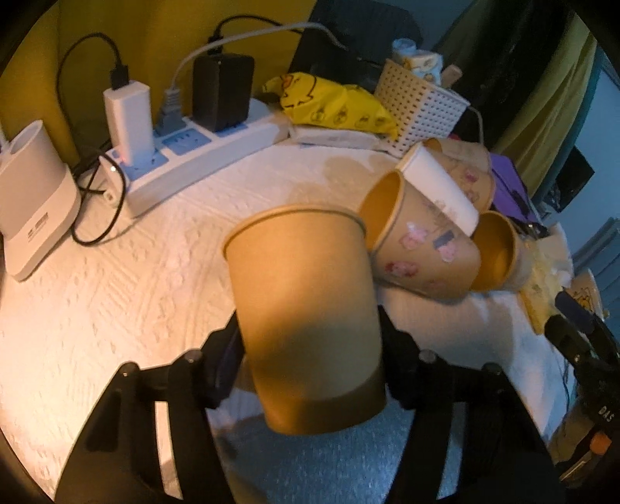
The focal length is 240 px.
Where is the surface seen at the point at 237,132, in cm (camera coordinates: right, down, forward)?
(-6.3, -10.5, 18.4)

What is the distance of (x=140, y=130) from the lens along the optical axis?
0.118 meters

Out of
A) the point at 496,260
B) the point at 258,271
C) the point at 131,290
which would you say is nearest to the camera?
the point at 258,271

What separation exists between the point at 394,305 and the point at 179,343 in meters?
0.140

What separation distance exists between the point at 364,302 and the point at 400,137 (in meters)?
0.254

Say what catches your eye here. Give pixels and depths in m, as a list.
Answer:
- plain brown cup (302, 310): 0.074 m

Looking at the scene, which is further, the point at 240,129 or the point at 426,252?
the point at 240,129

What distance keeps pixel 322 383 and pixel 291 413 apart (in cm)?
1.8

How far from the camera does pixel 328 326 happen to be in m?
0.074

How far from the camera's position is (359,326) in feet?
0.258

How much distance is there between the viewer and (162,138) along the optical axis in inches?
6.13

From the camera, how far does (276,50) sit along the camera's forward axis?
173 millimetres

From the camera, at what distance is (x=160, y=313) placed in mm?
114

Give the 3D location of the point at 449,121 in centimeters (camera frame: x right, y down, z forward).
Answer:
(19.1, -17.4, 24.5)

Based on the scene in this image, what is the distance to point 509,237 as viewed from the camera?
13.9 cm

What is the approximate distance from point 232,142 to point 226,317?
0.142 m

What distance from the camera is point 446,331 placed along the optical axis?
15.5cm

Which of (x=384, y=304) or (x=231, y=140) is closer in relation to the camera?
(x=384, y=304)
